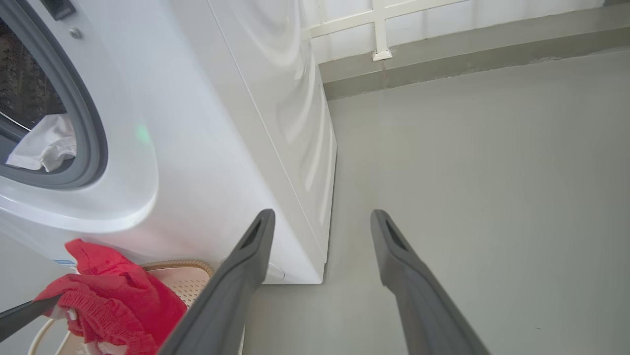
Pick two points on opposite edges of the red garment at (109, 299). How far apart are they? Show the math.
Physical size ≈ 10.9 cm
Endpoints: (83, 337), (135, 264)
Size in pixels = √((135 − 83)² + (337 − 264)²) = 90 px
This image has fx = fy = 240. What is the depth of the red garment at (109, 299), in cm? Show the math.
Distance from the camera = focal length × physical size ÷ size in pixels = 240 × 10.9 ÷ 90 = 29.1 cm
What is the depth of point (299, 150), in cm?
37.9
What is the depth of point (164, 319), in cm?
34.0
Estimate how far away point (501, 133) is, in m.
0.600
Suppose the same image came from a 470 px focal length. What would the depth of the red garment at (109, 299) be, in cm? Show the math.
Distance from the camera = focal length × physical size ÷ size in pixels = 470 × 10.9 ÷ 90 = 56.9 cm
